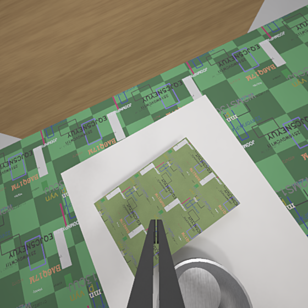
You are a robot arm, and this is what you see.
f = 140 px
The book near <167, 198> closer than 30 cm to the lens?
yes
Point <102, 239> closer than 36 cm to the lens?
yes
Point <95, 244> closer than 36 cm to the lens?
yes
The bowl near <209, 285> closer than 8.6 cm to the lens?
no
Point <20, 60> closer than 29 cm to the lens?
no
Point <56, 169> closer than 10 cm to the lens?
no
